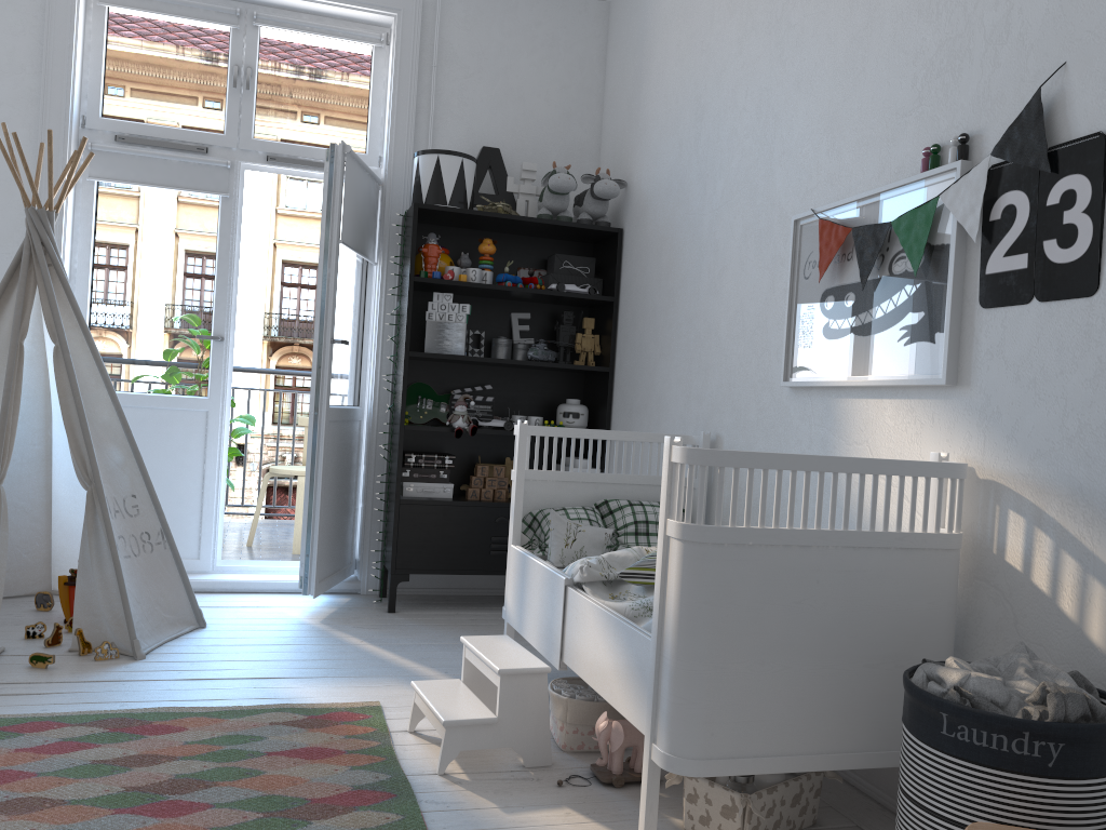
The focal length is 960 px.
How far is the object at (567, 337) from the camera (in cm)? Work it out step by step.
Endpoints: (564, 311), (567, 363)
True span ≈ 23.6 cm
Span in the image = √((567 - 564)² + (363 - 311)²) = 52 px
Distance = focal length · true span / span in the image = 960 · 23.6 / 52 = 435.7 cm
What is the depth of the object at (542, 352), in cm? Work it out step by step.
Endpoints: (512, 348), (572, 352)
True span ≈ 26.7 cm
Span in the image = √((572 - 512)² + (352 - 348)²) = 60 px
Distance = focal length · true span / span in the image = 960 · 26.7 / 60 = 427.2 cm
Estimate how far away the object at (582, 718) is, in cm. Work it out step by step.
Endpoints: (577, 676), (577, 751)
True span ≈ 20.0 cm
Span in the image = 751 - 676 = 75 px
Distance = focal length · true span / span in the image = 960 · 20.0 / 75 = 256.0 cm
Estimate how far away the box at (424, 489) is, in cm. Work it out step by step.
Endpoints: (402, 489), (453, 491)
True span ≈ 21.8 cm
Span in the image = √((453 - 402)² + (491 - 489)²) = 51 px
Distance = focal length · true span / span in the image = 960 · 21.8 / 51 = 410.4 cm
